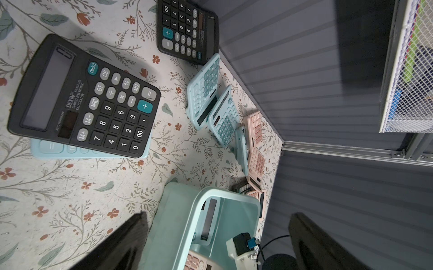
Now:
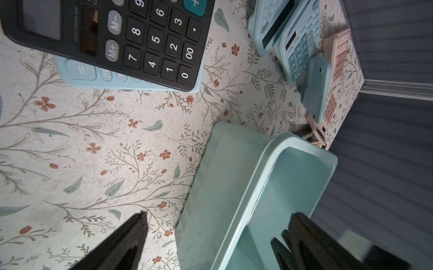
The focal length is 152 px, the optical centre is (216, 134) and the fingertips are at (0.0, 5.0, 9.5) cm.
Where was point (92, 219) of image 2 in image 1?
out of view
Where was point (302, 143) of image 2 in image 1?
[223, 192]
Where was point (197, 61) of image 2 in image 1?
[145, 138]
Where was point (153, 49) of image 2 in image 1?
[113, 132]
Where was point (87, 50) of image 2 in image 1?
[63, 135]
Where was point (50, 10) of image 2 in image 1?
[45, 114]
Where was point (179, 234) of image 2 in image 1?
out of view
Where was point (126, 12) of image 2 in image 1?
[97, 113]
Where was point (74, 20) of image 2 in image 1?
[60, 118]
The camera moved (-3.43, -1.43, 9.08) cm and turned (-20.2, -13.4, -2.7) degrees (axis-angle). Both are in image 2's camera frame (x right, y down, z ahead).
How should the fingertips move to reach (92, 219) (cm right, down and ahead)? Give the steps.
Match in image 1: out of view, so can't triangulate
Depth by eye ≈ 22.1 cm
Right of the camera ≈ -18.1 cm
Down from the camera ≈ 11.6 cm
From the fingertips = (right, down, depth) - fingertips = (-18.1, 11.6, 22.1) - (0.0, 5.0, 9.5) = (-18.1, 6.6, 12.6) cm
Between the fingers? no
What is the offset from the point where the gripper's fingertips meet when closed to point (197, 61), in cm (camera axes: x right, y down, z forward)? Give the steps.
Match in image 1: (145, 138)
Lens distortion: small, but non-square pixels can throw off triangulation
Depth by eye ≈ 16.8 cm
Right of the camera ≈ -2.1 cm
Down from the camera ≈ -7.7 cm
From the fingertips = (right, down, depth) - fingertips = (-2.1, -7.7, 16.8) - (0.0, 5.0, 9.5) = (-2.1, -12.7, 7.3) cm
Between the fingers? no
